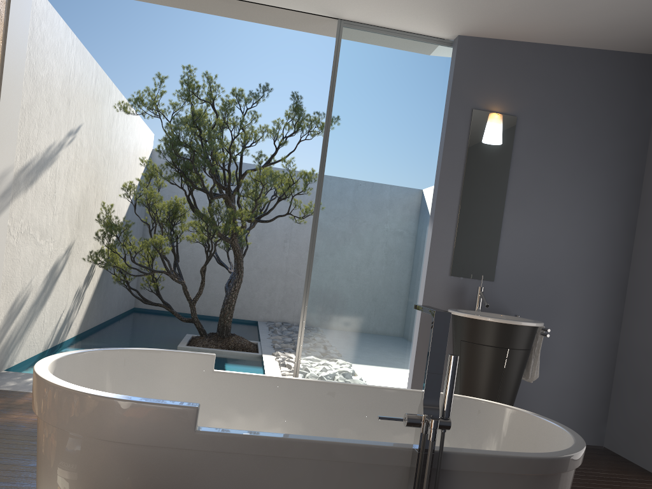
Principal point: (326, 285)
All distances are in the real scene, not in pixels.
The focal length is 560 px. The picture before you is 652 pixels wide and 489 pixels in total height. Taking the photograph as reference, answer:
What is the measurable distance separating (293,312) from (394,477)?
8399mm

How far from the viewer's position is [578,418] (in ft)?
14.8

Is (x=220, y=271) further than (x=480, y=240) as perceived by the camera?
Yes

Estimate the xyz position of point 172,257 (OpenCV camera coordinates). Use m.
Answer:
(-2.68, -0.49, 9.82)

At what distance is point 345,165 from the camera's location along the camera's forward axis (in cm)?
426

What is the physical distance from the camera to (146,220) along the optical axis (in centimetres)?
698

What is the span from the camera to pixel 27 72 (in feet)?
14.1

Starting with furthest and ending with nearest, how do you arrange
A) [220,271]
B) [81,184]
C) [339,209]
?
1. [220,271]
2. [81,184]
3. [339,209]

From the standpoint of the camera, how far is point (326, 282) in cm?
429

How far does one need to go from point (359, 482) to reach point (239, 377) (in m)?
0.94

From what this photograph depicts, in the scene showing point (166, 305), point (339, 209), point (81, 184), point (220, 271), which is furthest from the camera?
point (220, 271)

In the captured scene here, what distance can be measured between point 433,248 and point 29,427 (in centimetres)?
296

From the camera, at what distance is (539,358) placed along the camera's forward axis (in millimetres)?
4086

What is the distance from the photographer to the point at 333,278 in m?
4.30

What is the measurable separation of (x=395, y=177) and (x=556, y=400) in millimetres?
2187

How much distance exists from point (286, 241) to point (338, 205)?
5.86 meters

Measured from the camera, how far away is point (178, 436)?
169cm

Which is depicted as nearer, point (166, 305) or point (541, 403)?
point (541, 403)

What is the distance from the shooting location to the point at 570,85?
14.3 ft

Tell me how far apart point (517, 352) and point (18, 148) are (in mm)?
3959

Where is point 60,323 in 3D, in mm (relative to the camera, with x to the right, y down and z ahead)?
(-2757, 399, 5855)

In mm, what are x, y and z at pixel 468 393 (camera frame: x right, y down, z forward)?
(963, 734, 3812)
